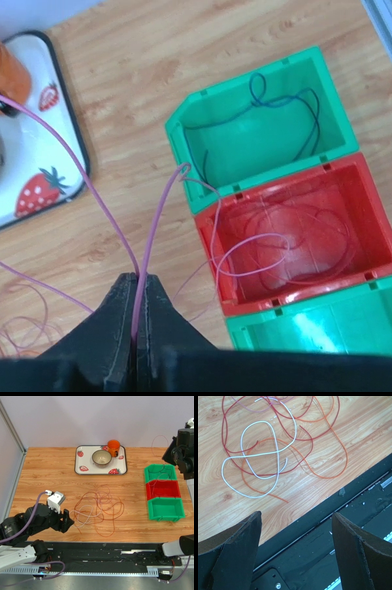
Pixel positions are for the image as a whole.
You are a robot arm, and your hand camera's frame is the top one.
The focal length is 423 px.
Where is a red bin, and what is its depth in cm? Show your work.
Location: (382, 220)
Edge pixels: (211, 267), (384, 210)
Span in the image = √((384 - 211)² + (267 - 210)²) = 182 px
Real span ≈ 17.8 cm
Depth = focal length · real span / span in the image = 423 · 17.8 / 182 = 41.4 cm
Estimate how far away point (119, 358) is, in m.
0.076
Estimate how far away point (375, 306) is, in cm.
45.5
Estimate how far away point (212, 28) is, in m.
0.546
